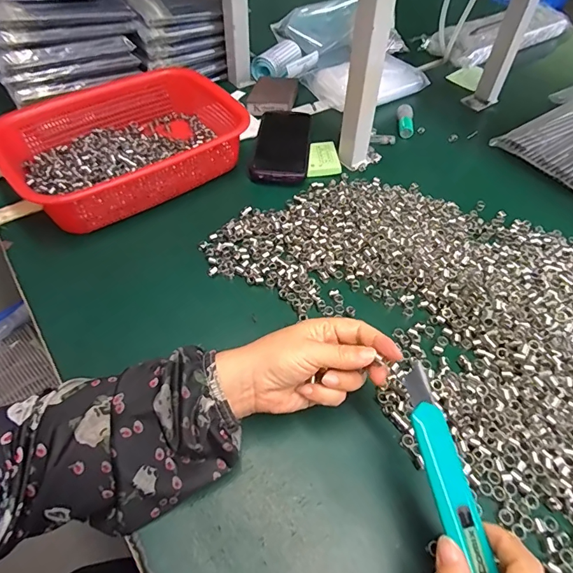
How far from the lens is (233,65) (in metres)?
0.751

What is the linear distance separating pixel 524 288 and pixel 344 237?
0.207 metres

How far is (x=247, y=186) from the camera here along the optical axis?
581 millimetres

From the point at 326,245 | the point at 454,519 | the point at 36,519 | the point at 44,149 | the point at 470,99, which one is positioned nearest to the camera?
the point at 454,519

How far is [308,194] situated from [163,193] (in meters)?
0.185

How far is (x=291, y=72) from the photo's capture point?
736mm

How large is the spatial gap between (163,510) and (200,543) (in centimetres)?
3.6

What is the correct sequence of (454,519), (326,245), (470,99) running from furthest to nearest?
(470,99)
(326,245)
(454,519)

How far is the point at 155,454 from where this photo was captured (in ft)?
1.045

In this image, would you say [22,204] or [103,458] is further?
[22,204]

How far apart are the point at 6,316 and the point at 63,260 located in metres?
0.734

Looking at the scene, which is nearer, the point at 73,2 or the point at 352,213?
the point at 352,213

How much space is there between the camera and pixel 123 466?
304 millimetres

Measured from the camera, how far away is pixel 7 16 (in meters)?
0.554

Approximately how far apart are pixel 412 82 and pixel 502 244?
0.383m

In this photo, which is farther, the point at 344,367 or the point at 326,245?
the point at 326,245

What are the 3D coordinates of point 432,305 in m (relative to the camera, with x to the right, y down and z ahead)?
(0.156, 0.020, 0.447)

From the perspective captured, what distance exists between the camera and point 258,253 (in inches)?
19.22

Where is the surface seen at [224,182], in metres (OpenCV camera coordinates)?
(-0.085, -0.144, 0.575)

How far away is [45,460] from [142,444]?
64mm

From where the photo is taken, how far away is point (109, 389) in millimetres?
323

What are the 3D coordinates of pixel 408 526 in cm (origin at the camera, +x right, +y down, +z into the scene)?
(9.4, 18.3, 33.0)

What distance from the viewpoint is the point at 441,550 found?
0.820ft
